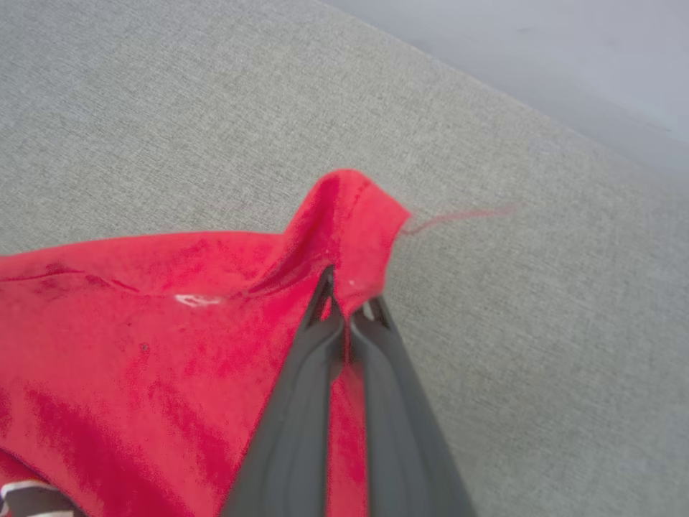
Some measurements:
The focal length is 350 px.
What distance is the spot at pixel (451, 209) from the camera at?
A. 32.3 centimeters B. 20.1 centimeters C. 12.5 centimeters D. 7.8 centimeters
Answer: B
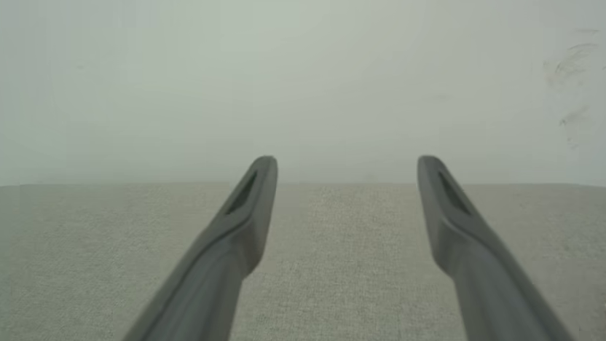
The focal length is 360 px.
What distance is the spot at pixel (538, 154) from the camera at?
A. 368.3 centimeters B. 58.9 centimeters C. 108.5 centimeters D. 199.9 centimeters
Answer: B
